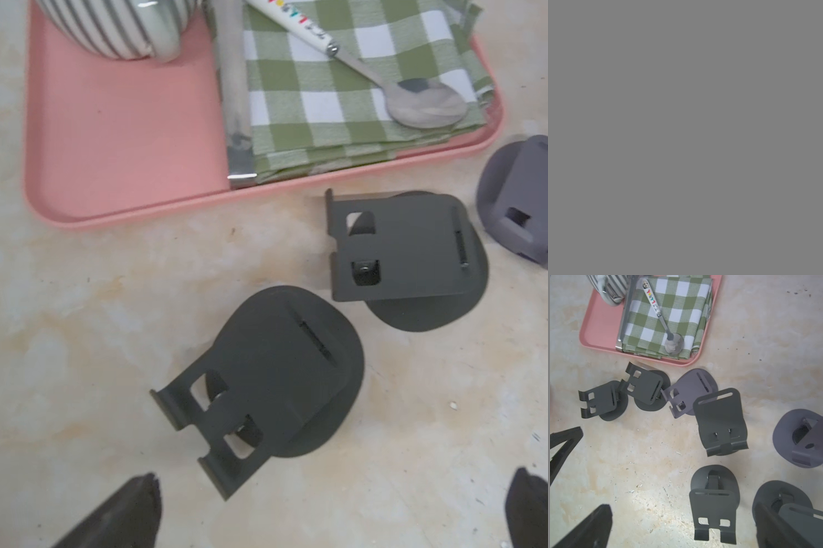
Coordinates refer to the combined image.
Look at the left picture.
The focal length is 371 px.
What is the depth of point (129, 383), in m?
0.197
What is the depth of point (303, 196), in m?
0.233
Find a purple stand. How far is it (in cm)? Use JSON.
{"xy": [544, 207], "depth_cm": 21.7}
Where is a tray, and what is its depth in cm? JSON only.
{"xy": [183, 200], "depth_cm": 23.1}
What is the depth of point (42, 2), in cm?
21.6
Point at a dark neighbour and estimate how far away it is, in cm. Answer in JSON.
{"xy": [406, 253], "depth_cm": 20.4}
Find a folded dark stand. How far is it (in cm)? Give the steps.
Position in the image: (270, 379)
Edge pixels: (200, 431), (351, 325)
Apparent size = sqrt((351 - 200)**2 + (431 - 325)**2) = 184 px
Real size ~ 9.2 cm
Depth = focal length * real size / apparent size = 371 * 9.2 / 184 = 18.6 cm
